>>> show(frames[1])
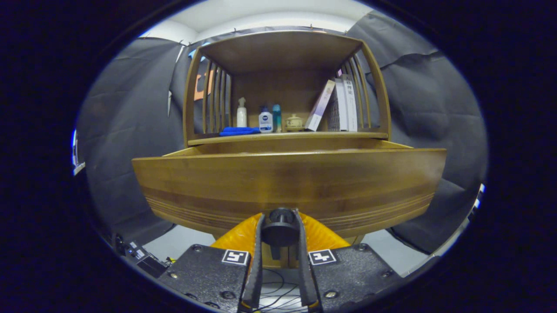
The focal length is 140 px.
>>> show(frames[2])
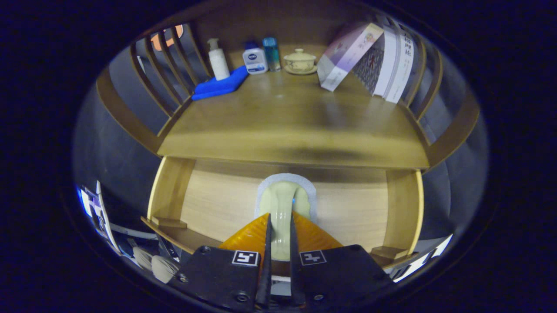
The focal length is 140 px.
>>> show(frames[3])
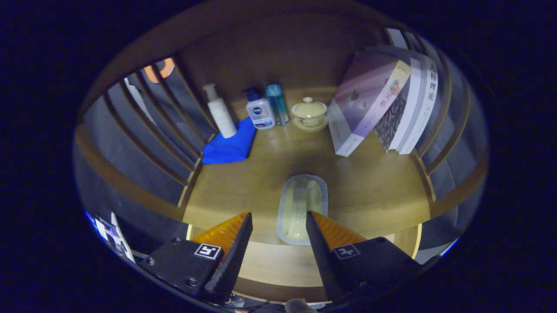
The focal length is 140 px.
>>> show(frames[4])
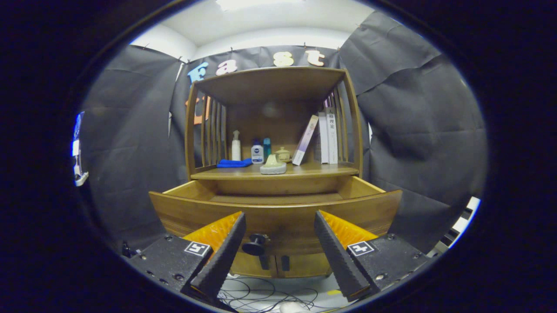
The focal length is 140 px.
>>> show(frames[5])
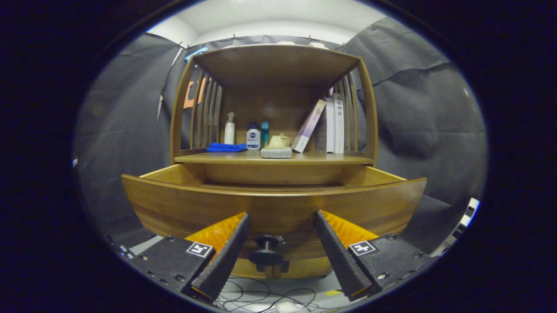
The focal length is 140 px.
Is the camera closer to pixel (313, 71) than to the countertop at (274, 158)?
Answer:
no
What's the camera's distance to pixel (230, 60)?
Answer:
328 millimeters
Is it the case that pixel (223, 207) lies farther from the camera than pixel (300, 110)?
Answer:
no
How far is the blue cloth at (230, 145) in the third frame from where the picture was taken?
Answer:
322 millimeters
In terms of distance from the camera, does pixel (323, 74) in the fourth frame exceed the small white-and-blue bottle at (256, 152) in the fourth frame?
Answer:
no
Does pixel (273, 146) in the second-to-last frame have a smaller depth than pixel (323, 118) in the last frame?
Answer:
no
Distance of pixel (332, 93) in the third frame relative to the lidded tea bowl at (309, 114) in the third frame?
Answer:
103 millimeters
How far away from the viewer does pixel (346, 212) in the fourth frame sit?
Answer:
159 millimeters
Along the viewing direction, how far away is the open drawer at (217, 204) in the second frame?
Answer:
266 millimeters
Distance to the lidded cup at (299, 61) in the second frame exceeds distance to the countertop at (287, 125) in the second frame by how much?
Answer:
44 millimeters
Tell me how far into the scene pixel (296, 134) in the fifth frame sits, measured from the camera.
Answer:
640 millimeters
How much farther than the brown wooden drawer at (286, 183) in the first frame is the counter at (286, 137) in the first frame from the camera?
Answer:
164 millimeters
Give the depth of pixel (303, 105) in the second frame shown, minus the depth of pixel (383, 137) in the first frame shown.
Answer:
-53 millimeters
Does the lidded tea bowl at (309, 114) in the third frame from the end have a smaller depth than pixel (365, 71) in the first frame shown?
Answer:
yes
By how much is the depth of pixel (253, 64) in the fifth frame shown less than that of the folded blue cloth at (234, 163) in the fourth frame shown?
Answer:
196 millimeters
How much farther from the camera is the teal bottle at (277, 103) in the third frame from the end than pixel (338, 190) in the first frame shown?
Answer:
169 millimeters
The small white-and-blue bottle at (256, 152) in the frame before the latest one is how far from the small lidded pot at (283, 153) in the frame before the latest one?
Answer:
134 millimeters
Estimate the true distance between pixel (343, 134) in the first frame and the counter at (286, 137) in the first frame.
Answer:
129 millimeters
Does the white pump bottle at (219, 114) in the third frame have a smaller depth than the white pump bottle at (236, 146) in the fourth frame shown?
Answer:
yes
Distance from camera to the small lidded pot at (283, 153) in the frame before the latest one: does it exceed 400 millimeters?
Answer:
yes
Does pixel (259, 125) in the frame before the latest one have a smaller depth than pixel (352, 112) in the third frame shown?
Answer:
no
